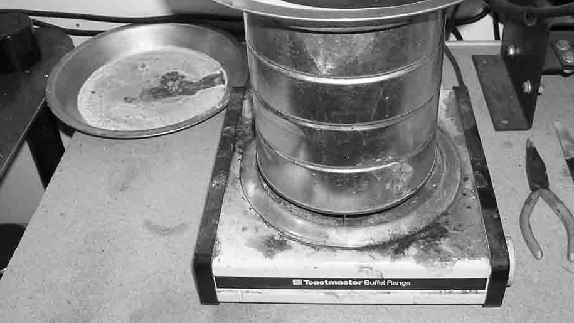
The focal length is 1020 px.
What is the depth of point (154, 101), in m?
1.119
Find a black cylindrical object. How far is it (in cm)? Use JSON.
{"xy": [9, 42], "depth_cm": 114.0}
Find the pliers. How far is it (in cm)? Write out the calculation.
Position in the image: (551, 201)
Edges: (527, 141), (569, 259)
Size in pixels = √((569 - 527)² + (259 - 141)²) = 125 px
Physical size ≈ 12.0 cm
Distance = focal length · physical size / size in pixels = 1020 · 12.0 / 125 = 97.9 cm
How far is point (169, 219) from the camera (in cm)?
96.9
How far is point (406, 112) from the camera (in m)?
0.864
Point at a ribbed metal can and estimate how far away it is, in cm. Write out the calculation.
Position in the image: (345, 110)
Edges: (266, 180), (443, 22)
Size in pixels = √((443 - 266)² + (180 - 22)²) = 237 px
Physical size ≈ 20.0 cm
Distance = focal length · physical size / size in pixels = 1020 · 20.0 / 237 = 86.1 cm
